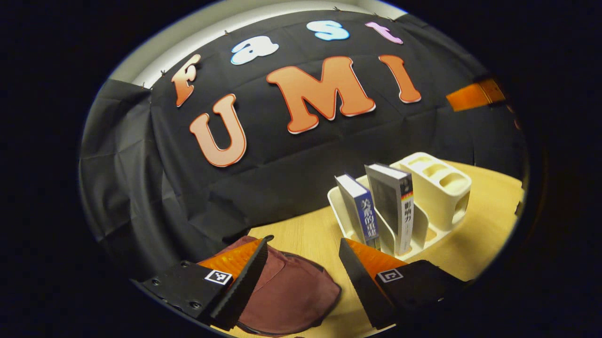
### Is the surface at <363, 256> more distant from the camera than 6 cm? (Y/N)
Y

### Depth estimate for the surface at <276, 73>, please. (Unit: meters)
Estimated at 0.372 m.

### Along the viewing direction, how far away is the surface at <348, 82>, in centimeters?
The depth is 38.0 cm.

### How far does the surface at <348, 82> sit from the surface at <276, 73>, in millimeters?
Around 226 mm.

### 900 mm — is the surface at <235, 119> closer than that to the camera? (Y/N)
Y

